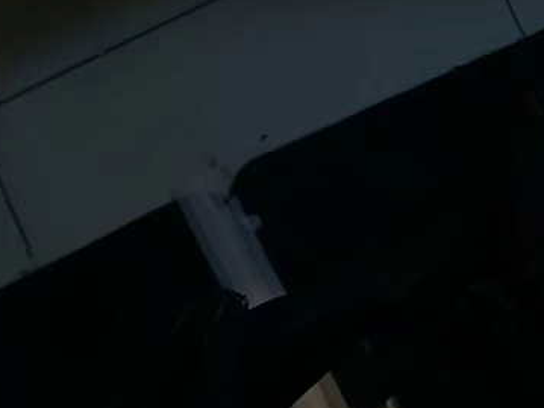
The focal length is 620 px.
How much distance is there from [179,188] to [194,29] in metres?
0.178

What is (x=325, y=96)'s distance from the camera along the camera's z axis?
0.679 metres

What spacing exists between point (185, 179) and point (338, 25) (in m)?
0.240

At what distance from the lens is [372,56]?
2.222 feet

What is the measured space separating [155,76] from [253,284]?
0.837 ft

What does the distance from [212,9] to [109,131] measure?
0.177 meters

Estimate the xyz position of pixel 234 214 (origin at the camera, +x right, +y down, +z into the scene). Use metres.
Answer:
(-0.041, 0.012, 0.682)

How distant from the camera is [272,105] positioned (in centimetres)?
68.3

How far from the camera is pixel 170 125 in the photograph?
69.2cm

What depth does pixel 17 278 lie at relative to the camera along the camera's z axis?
2.297ft

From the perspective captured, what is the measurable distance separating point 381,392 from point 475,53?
1.261 ft

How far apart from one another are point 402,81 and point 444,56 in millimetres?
53

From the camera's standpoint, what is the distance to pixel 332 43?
68.1 cm

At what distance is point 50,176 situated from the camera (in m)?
0.701

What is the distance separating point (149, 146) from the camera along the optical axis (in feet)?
2.273

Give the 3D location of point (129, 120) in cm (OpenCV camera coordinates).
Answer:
(-15.8, -9.3, 69.6)

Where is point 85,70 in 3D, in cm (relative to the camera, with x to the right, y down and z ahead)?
(-20.8, -14.9, 70.3)

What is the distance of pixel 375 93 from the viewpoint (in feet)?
2.215
